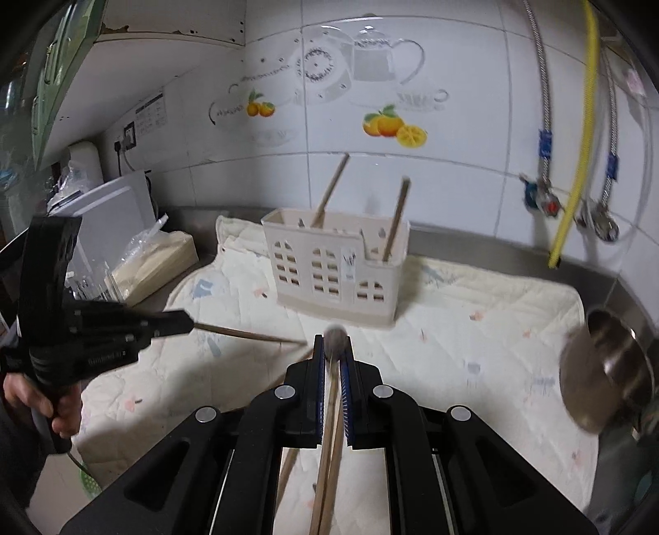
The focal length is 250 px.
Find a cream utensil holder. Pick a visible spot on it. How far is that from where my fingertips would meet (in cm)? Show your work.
Where the fingertips would meet: at (330, 349), depth ≈ 12.9 cm
Cream utensil holder: at (338, 272), depth ≈ 32.5 cm
Ahead = object depth - fingertip depth = 32.5 - 12.9 = 19.6 cm
Right of the fingertips ≈ 1.1 cm
Down from the fingertips ≈ -4.6 cm
Total distance = √(ahead² + right² + down²) = √(19.6² + 1.1² + (-4.6)²) = 20.2 cm
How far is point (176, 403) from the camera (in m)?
0.247
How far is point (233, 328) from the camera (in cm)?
36.4
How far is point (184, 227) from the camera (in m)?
0.586
